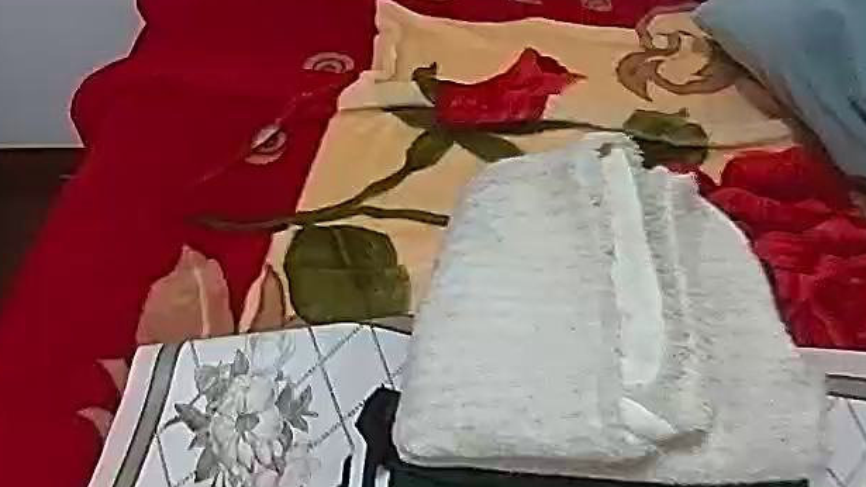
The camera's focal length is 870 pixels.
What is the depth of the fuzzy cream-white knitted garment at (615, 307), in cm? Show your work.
Real span ≈ 28.8 cm
Edge pixels: (427, 292), (781, 321)
Apparent span = √((781 − 427)² + (321 − 292)²) = 355 px
Distance = focal length × real span / apparent span = 870 × 28.8 / 355 = 70.6 cm
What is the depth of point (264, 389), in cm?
83.9
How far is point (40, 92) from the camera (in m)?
1.56
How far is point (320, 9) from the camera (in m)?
1.22
